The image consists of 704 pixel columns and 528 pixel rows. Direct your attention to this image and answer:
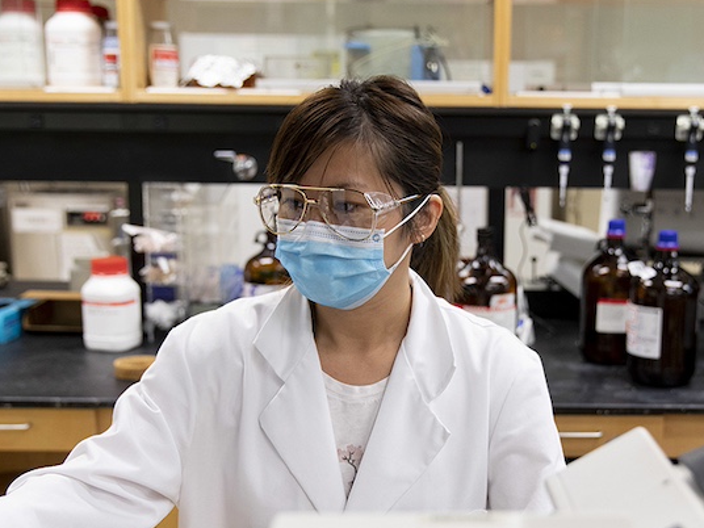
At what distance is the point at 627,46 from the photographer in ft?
8.56

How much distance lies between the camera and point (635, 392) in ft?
7.42

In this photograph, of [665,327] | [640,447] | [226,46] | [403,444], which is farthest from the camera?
[226,46]

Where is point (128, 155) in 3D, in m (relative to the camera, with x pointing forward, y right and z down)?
(2.64, -0.61, -0.29)

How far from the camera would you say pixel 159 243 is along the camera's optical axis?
263cm

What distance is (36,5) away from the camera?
2.58m

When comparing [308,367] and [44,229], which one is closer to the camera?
[308,367]

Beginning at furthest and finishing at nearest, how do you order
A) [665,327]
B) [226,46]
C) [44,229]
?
[44,229], [226,46], [665,327]

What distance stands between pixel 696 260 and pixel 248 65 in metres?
1.40

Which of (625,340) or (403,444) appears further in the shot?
(625,340)

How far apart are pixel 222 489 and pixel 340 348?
282 mm

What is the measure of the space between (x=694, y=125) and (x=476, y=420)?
53.5 inches

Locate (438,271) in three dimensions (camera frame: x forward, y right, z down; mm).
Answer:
(1720, 154, 13)

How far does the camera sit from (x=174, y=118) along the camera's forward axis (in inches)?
100

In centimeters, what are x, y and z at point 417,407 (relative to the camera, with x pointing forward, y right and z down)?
(143, 10, 21)

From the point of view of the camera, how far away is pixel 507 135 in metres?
2.55

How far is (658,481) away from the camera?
2.05ft

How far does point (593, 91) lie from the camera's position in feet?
8.37

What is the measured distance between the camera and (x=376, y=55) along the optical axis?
8.64ft

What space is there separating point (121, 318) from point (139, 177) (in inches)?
15.5

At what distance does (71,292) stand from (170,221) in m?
0.35

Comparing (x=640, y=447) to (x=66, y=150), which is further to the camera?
(x=66, y=150)

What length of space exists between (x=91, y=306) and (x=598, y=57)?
1.52 m
